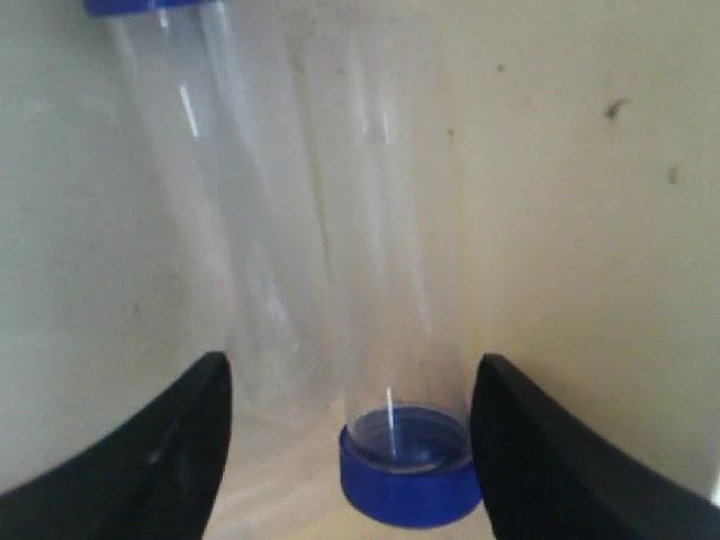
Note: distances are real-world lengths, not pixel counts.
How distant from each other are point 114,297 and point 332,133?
6.2 centimetres

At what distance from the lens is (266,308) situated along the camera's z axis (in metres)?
0.142

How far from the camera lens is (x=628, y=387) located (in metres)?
0.101

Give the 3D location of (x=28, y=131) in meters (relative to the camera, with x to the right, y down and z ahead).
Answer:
(-0.062, -0.022, 0.105)

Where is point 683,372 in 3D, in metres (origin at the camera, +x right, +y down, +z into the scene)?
(0.053, 0.021, 0.091)

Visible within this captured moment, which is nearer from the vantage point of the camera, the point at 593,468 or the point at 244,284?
the point at 593,468

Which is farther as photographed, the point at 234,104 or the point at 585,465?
the point at 234,104

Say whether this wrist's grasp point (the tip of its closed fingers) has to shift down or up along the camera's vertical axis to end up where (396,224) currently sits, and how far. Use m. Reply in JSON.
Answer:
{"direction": "up", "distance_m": 0.038}

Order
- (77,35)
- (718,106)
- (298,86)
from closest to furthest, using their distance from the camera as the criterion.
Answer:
(718,106) → (77,35) → (298,86)

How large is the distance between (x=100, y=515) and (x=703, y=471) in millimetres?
91

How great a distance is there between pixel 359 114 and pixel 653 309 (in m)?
0.076

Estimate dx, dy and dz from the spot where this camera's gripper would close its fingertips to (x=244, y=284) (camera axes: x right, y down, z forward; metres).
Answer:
(-0.027, -0.023, 0.016)

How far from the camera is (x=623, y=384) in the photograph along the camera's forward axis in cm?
10.2

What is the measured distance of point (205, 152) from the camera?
0.122 meters

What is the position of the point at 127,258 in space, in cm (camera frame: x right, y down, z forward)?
(-5.0, 0.3, 12.1)

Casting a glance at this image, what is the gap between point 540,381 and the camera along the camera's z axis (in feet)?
0.393

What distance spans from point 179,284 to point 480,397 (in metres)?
0.071

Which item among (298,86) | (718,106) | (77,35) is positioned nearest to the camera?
(718,106)

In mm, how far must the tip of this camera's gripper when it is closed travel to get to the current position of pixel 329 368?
38

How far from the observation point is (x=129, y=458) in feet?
0.251

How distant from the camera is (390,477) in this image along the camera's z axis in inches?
4.38

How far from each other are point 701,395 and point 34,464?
13.5 cm

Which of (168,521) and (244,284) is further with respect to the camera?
(244,284)

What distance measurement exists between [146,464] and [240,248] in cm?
6.5

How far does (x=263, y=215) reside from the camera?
0.437ft

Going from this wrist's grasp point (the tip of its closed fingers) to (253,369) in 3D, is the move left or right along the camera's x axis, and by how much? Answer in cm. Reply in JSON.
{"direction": "left", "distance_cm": 2.7}

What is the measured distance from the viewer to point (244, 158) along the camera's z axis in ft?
0.414
